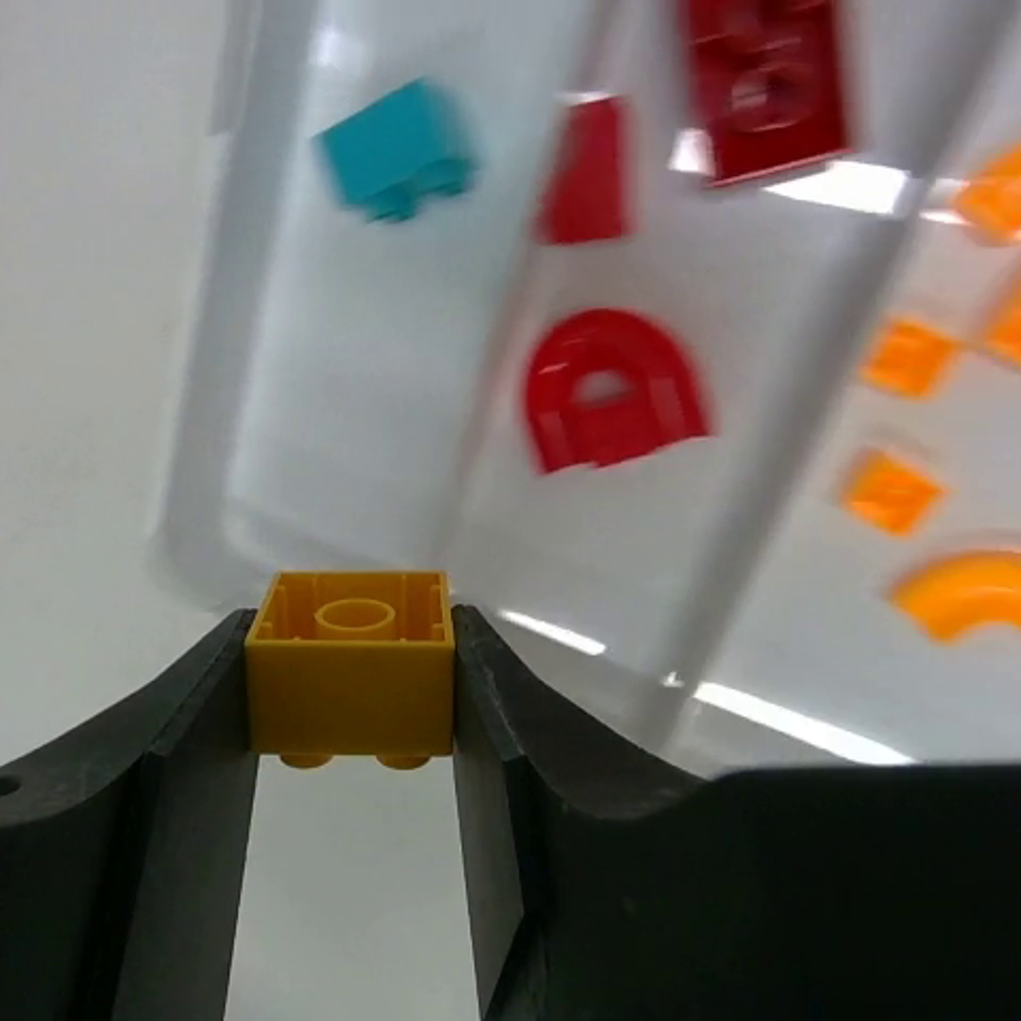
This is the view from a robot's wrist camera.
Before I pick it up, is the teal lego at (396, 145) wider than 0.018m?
Yes.
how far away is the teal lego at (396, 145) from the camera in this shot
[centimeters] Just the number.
20.2
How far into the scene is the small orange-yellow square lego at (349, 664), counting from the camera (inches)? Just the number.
4.9
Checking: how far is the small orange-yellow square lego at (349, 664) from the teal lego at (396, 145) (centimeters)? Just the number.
13.5
